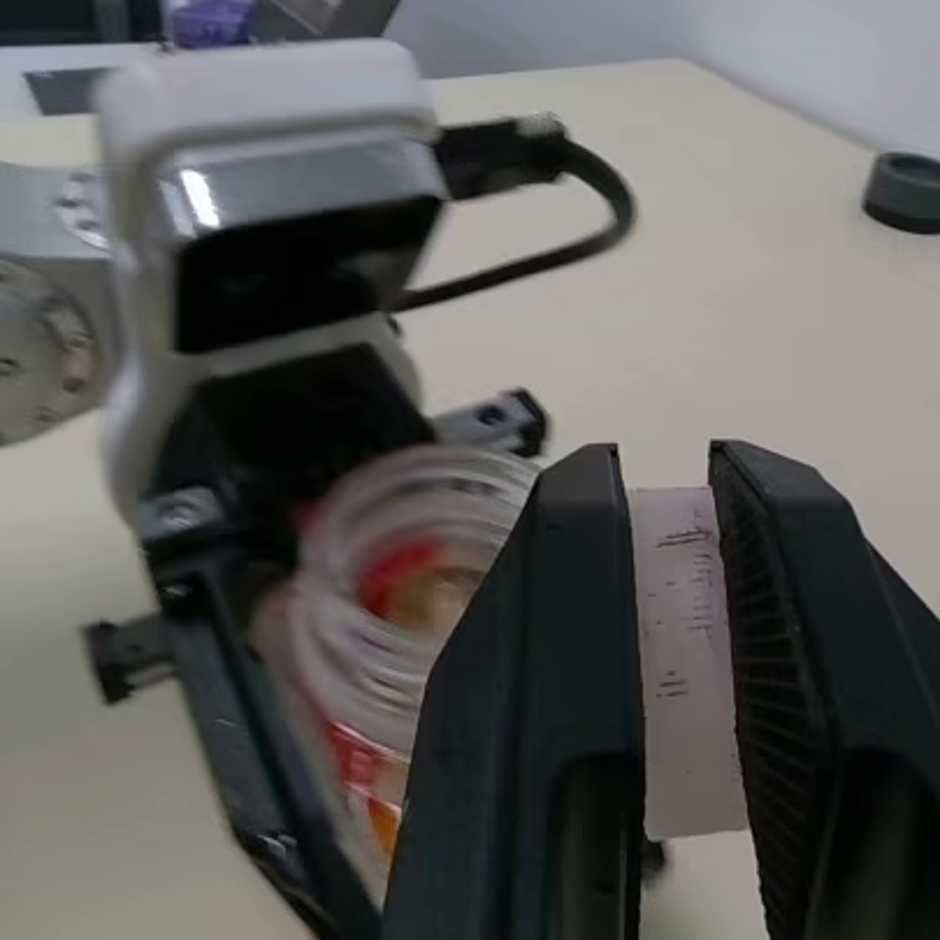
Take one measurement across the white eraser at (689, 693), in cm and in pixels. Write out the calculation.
True size ≈ 3.2 cm
Endpoints: (679, 489), (697, 834)
Apparent size = √((697 − 679)² + (834 − 489)²) = 345 px
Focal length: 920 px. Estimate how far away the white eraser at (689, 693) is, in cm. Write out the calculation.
Depth = focal length × true size / apparent size = 920 × 3.2 / 345 = 8.5 cm
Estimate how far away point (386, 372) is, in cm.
17.2
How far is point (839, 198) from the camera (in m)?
0.67
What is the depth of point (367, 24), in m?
1.02
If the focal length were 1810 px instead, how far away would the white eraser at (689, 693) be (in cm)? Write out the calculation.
Depth = focal length × true size / apparent size = 1810 × 3.2 / 345 = 16.8 cm
